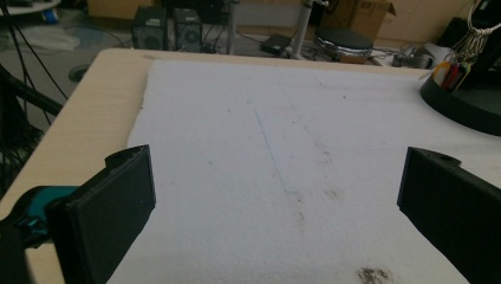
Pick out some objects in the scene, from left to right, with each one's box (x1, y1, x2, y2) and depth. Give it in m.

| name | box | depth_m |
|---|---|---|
| white foam sheet | [111, 60, 501, 284] | 0.236 |
| black speaker | [131, 6, 169, 50] | 1.320 |
| black speaker | [174, 8, 202, 52] | 1.546 |
| black round stool | [314, 28, 373, 62] | 1.283 |
| cardboard box | [320, 0, 396, 40] | 2.039 |
| black round tray | [421, 77, 501, 136] | 0.346 |

